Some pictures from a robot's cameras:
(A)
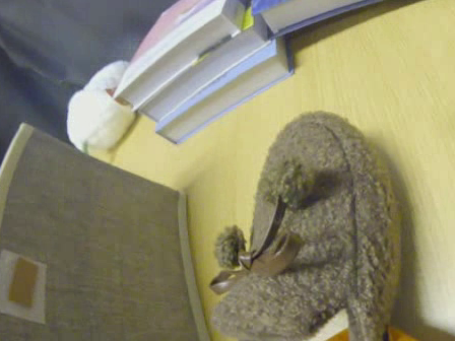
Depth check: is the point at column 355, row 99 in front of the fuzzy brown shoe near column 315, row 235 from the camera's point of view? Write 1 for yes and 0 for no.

0

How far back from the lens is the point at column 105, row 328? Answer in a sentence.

It's roughly 7.1 in from the lens.

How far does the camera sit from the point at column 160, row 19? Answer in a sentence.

That's 18.4 in.

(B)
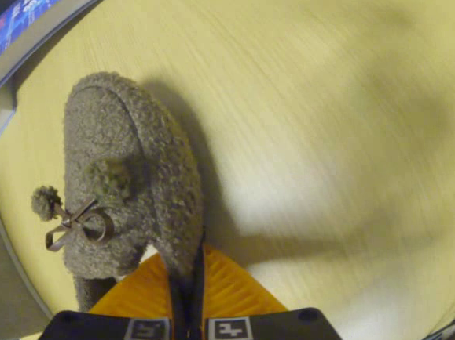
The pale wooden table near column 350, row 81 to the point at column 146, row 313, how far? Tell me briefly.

About 7.3 in.

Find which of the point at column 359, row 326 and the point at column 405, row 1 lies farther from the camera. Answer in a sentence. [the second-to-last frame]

It would be the point at column 405, row 1.

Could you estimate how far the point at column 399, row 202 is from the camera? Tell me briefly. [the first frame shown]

6.8 in.

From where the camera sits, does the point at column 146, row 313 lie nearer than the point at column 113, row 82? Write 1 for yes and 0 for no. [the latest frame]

1

